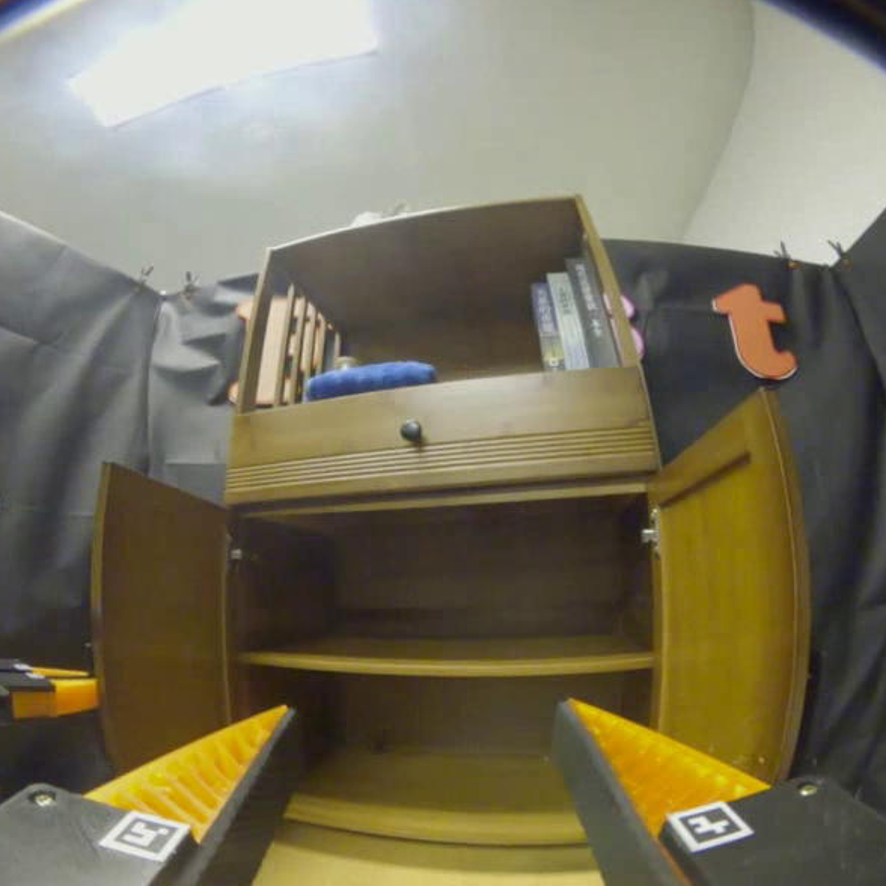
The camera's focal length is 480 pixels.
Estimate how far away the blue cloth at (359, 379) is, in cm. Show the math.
Real size ≈ 20.0 cm
Opposite edges: (304, 388), (434, 368)
Size in pixels = sqrt((434 - 304)^2 + (388 - 368)^2) = 132 px
Depth = focal length * real size / size in pixels = 480 * 20.0 / 132 = 72.7 cm
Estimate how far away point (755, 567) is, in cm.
27.0
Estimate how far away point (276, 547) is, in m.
0.799
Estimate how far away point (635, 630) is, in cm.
69.3
